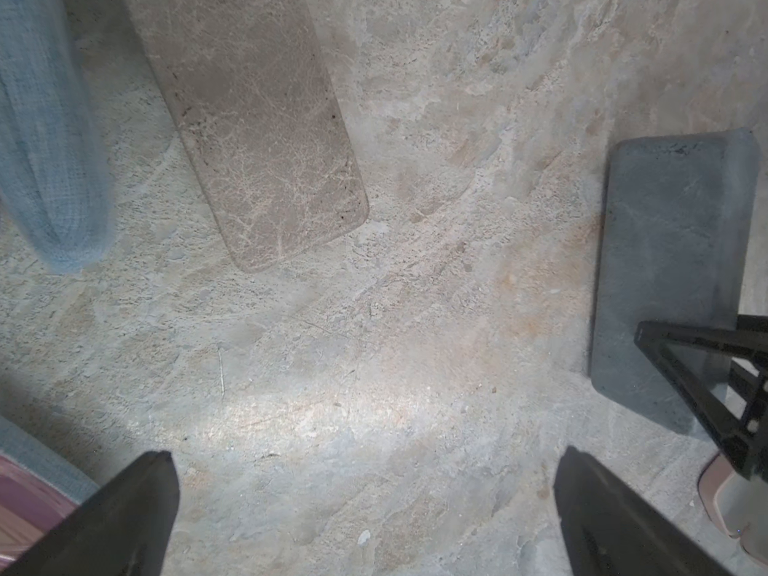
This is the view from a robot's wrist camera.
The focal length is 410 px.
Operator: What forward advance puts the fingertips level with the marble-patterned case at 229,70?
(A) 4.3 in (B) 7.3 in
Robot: (A)
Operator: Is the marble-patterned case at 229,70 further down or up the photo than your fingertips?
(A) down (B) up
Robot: (B)
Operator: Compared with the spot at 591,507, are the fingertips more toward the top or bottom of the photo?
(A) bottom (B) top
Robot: (B)
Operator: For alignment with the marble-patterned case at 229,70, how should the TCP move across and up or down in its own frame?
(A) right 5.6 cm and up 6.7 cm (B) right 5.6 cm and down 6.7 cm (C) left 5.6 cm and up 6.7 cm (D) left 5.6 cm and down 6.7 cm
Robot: (C)
